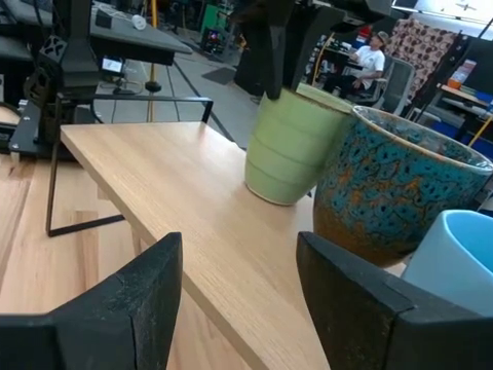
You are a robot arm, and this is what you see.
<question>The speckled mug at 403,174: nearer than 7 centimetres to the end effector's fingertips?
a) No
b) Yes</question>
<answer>a</answer>
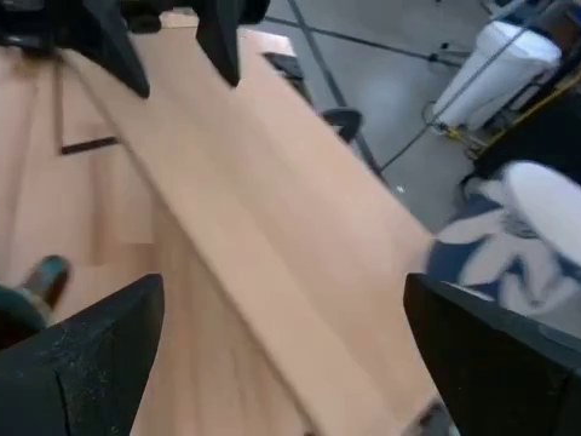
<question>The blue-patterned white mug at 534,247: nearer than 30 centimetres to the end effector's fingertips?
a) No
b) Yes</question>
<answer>b</answer>
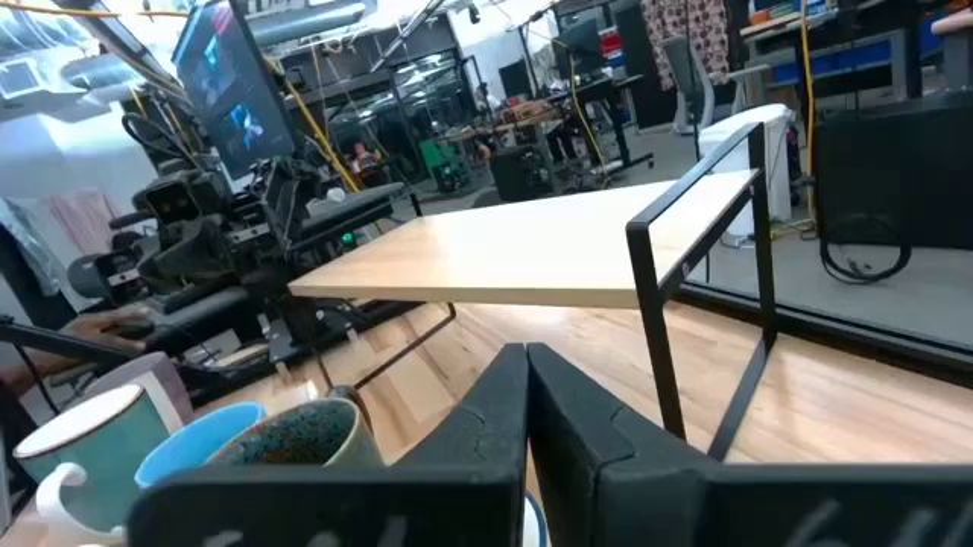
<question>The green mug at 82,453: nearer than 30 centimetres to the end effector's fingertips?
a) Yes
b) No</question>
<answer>b</answer>
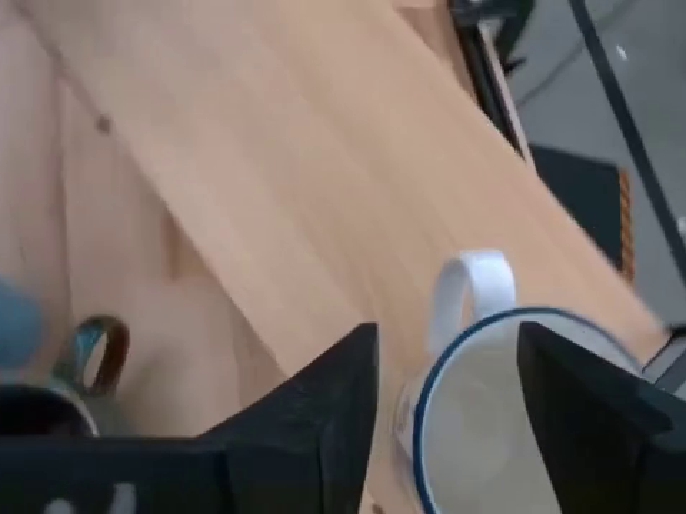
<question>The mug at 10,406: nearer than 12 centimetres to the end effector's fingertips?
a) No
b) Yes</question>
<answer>a</answer>
